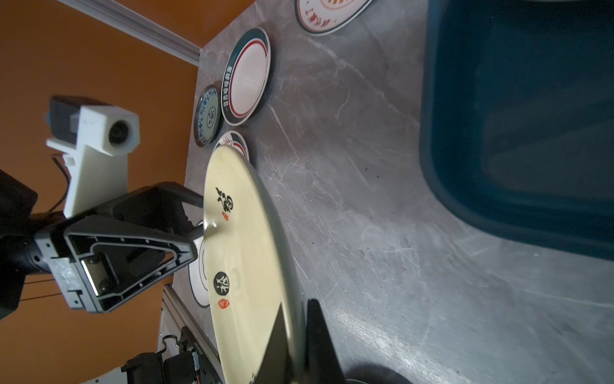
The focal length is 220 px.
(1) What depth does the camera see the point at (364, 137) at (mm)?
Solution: 262 mm
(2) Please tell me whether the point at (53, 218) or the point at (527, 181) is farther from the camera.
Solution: The point at (53, 218)
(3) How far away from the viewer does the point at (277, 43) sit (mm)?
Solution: 393 mm
